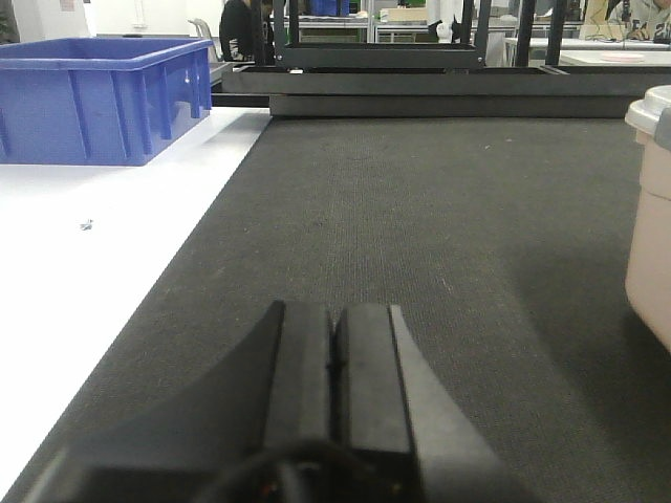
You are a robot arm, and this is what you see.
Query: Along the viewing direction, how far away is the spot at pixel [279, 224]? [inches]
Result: Around 21.6 inches.
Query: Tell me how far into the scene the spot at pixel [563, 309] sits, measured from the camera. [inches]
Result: Around 15.0 inches.
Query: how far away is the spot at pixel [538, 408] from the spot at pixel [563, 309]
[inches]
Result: Around 4.5 inches.
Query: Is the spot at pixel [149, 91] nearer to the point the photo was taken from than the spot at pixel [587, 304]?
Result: No.
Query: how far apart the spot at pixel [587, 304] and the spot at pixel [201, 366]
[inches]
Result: Around 11.0 inches.
